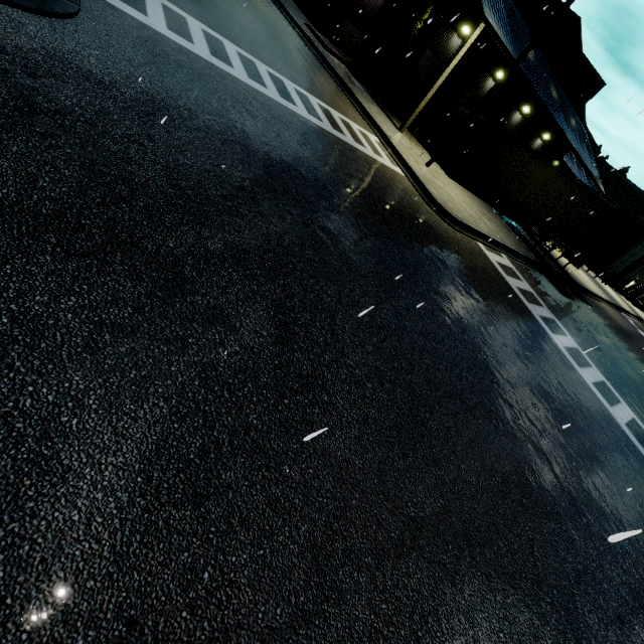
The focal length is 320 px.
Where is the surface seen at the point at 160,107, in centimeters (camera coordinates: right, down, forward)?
(-270, -359, 538)

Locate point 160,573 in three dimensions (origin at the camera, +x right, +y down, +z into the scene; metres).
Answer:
(-1.03, 1.59, 2.04)

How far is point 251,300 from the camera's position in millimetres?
3930

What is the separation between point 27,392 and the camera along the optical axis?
2.20m

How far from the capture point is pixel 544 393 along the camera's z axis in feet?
25.2

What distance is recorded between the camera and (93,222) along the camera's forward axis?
3.29 metres

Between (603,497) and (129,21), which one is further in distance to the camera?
(129,21)

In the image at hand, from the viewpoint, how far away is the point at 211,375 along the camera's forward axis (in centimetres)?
305

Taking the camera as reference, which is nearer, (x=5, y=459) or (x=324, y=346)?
(x=5, y=459)

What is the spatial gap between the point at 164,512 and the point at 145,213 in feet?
10.4

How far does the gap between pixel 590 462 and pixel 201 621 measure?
813 centimetres

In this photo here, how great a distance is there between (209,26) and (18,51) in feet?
25.5

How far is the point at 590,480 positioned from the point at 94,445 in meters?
8.30

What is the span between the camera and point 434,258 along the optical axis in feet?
29.4

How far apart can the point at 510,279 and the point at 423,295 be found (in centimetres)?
811

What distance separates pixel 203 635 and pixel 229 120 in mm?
7753

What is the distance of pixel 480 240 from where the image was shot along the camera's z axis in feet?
44.8

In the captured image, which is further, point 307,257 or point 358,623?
point 307,257

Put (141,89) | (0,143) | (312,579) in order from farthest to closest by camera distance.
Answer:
(141,89)
(0,143)
(312,579)

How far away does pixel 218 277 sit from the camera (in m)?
3.85

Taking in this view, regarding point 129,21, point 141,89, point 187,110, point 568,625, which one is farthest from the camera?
point 129,21

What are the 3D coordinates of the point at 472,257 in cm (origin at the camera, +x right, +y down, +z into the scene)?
(538, -232, 1151)

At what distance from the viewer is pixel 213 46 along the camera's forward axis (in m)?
8.84
